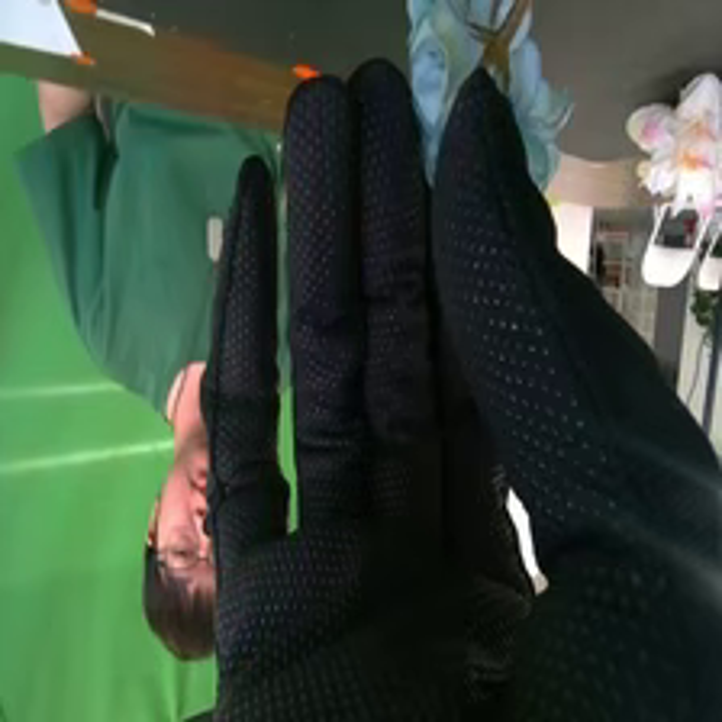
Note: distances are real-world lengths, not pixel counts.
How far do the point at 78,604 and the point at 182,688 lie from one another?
14.83 inches

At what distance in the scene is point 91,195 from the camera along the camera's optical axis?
63.1 centimetres

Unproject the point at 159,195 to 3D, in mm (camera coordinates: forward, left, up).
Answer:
(641, 363, 163)

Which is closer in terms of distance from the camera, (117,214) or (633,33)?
(633,33)

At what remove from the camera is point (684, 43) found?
18.6cm

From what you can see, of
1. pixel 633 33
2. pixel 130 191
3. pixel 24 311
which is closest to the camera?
pixel 633 33

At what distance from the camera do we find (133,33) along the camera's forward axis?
0.652ft

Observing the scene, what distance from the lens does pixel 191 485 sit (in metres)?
0.66

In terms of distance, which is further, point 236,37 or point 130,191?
point 130,191

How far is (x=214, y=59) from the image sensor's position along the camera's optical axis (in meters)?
0.22

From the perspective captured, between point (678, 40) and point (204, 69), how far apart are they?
26.9cm

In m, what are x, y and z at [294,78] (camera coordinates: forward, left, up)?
(0.242, 0.046, 0.105)

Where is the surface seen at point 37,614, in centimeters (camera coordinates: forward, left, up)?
(105.2, 95.2, -41.8)

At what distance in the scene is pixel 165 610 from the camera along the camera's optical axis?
2.124 feet

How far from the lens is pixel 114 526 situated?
1131 mm

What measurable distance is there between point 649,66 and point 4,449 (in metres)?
1.39

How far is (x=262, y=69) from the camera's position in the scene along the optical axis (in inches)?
9.16

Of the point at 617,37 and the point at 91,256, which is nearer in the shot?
the point at 617,37

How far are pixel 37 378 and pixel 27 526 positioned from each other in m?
0.24

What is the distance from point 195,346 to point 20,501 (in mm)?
731

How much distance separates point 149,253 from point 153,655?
948 mm

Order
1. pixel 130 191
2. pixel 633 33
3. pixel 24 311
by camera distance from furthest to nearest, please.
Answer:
pixel 24 311, pixel 130 191, pixel 633 33

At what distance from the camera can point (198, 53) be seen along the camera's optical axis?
0.22 metres
